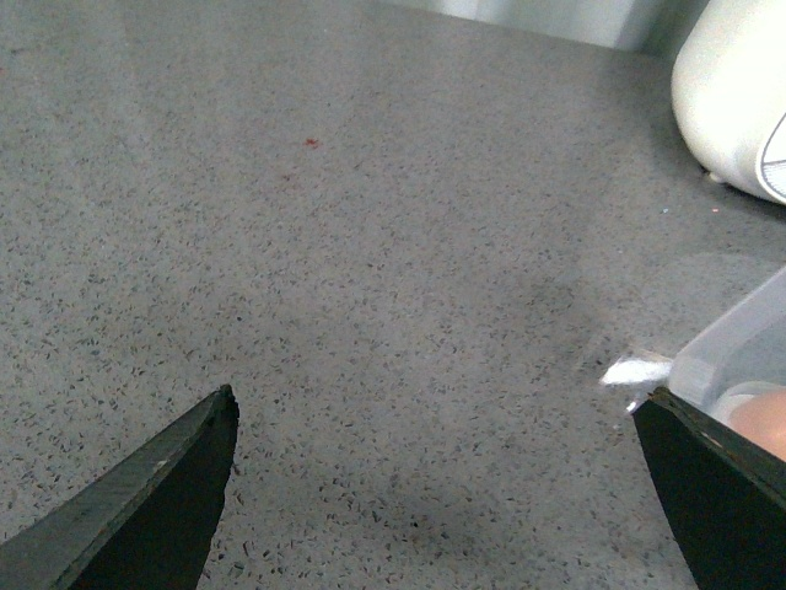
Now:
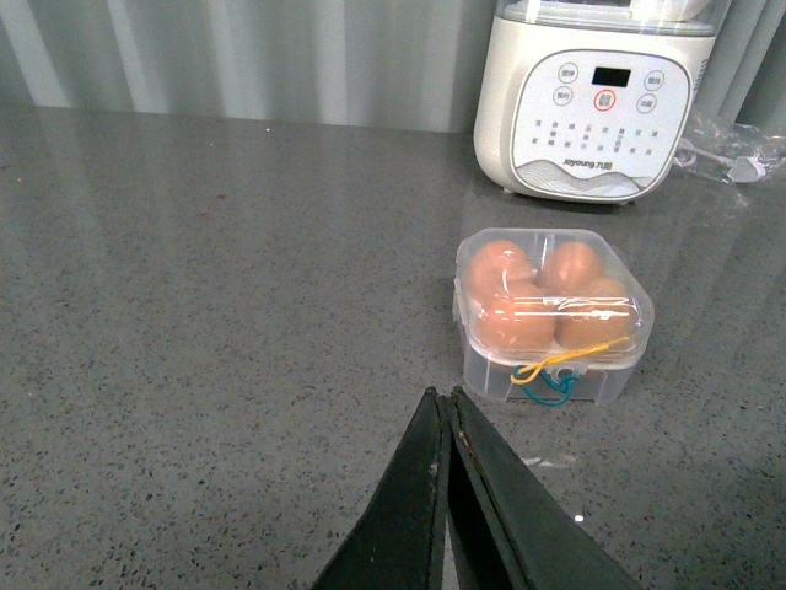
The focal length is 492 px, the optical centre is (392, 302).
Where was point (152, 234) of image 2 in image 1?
[217, 210]
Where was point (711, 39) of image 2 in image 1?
out of view
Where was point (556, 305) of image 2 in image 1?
out of view
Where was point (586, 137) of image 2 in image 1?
out of view
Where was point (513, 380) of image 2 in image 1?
out of view
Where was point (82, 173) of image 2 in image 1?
[121, 75]
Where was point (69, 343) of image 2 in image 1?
[97, 448]
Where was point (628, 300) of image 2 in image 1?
out of view
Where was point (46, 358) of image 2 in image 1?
[61, 479]
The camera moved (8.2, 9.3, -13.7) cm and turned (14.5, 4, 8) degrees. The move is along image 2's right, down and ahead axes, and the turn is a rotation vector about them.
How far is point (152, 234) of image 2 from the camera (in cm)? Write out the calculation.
Same point in image 1: (217, 210)
Lens distortion: small
Without the rotation = (217, 210) rotated by (-14.5, -4, -8) degrees = (176, 363)
Disparity in y = 363 - 234 = 129 px
Pixels from centre = 363 - 302 = 61 px
Depth = (focal length × move down - pixels from centre × move ahead) / disparity = (492 × 9.3 - 61 × (-13.7)) / 129 = (4575.6 - (-835.7)) / 129 = 5411.3 / 129 = 41.9 cm
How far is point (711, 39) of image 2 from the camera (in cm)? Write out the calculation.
Same point in image 1: out of view, so can't triangulate
Depth ≈ 42.8 cm
